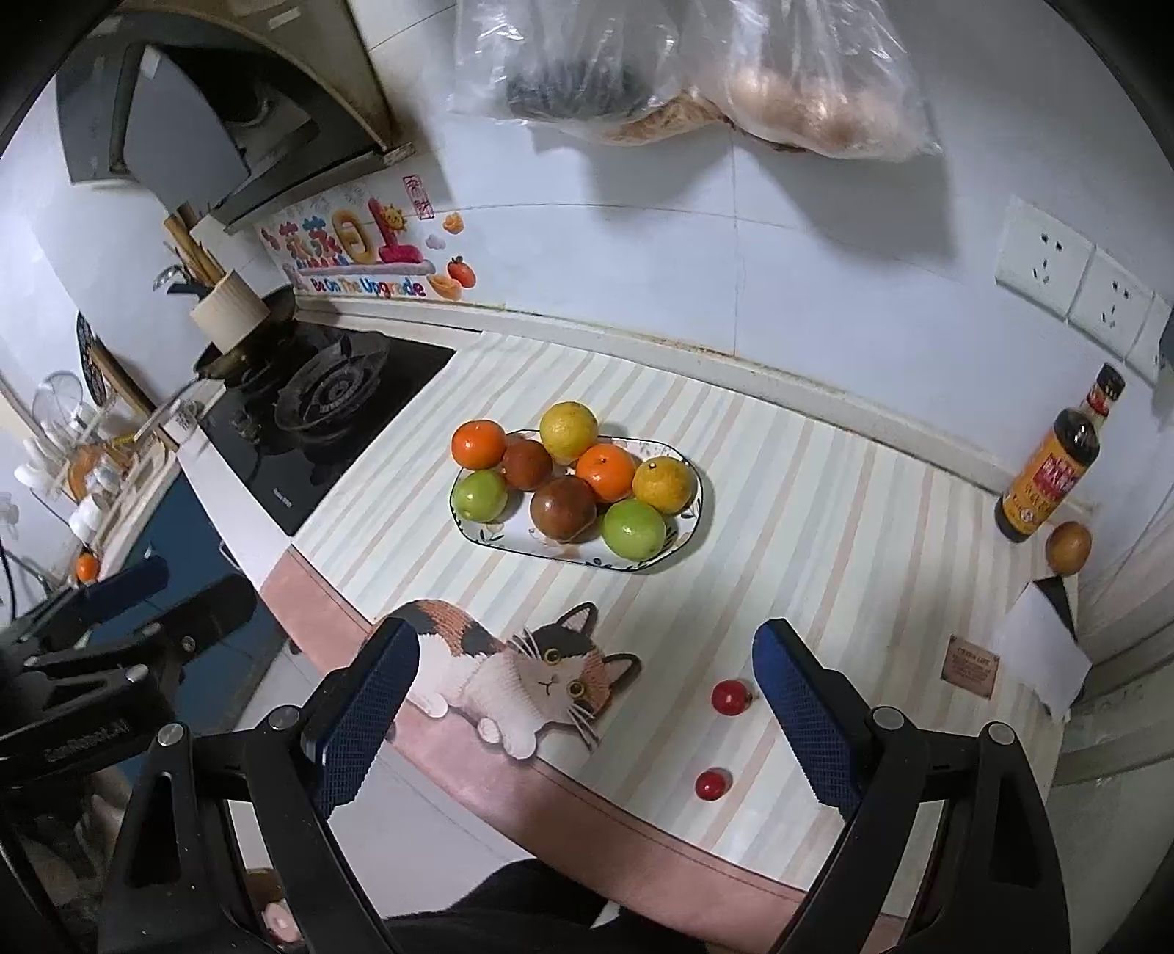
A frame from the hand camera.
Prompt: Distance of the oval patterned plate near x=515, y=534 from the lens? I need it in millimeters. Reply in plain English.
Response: The oval patterned plate near x=515, y=534 is at a depth of 479 millimeters.

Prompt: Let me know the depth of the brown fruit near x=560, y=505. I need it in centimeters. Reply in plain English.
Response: The estimated depth of the brown fruit near x=560, y=505 from the camera is 42.3 centimeters.

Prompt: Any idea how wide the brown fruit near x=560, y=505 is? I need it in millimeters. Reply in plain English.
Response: A grasp on the brown fruit near x=560, y=505 requires a jaw opening of about 63 millimeters.

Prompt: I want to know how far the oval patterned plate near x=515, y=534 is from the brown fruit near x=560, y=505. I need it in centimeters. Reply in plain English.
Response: As the crow flies, the oval patterned plate near x=515, y=534 to the brown fruit near x=560, y=505 is 8.2 centimeters.

